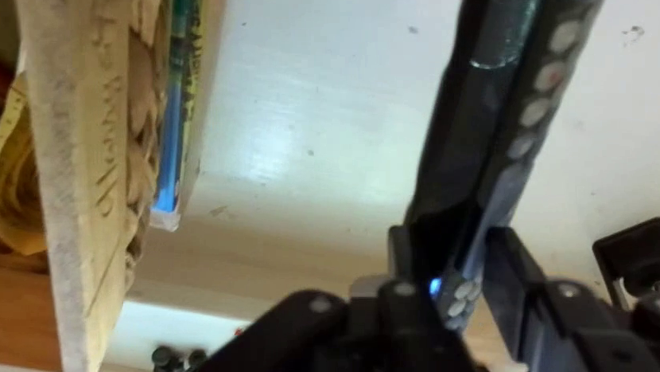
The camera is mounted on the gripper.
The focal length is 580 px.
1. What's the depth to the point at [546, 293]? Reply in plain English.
By my estimate, the point at [546, 293] is 0.125 meters from the camera.
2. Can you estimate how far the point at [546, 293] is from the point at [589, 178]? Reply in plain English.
Between the point at [589, 178] and the point at [546, 293], the distance is 0.298 meters.
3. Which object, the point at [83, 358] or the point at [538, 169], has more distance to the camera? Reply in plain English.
Between the point at [538, 169] and the point at [83, 358], the one that lies farther from the camera is the point at [538, 169].
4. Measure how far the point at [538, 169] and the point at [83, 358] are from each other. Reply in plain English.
A straight line from the point at [538, 169] to the point at [83, 358] would be 0.296 meters long.
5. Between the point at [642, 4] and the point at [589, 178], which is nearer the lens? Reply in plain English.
Measured from the camera, the closer of the point at [589, 178] and the point at [642, 4] is the point at [642, 4].
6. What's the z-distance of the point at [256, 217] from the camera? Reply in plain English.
The point at [256, 217] is at a depth of 0.432 meters.
